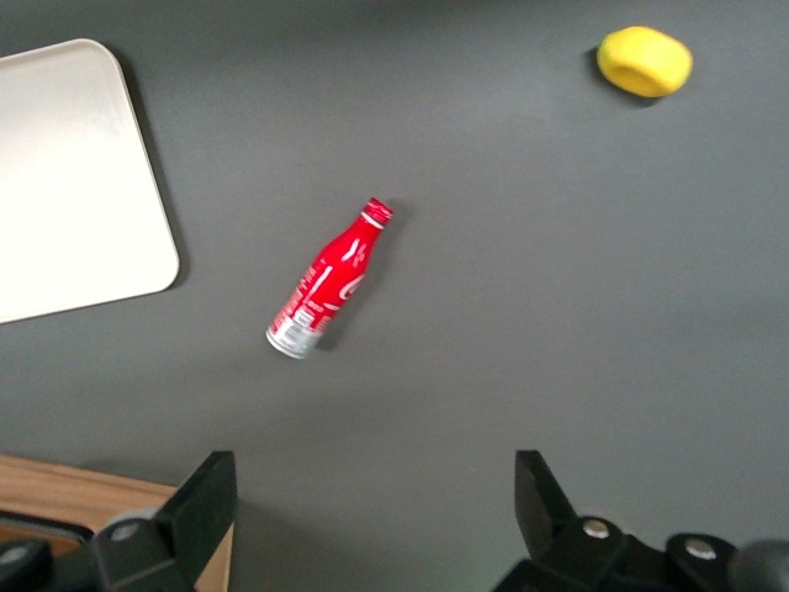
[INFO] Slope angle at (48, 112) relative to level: 2°
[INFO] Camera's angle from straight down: 13°
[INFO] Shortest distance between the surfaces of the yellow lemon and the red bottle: 237mm
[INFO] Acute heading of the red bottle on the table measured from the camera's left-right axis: 54°
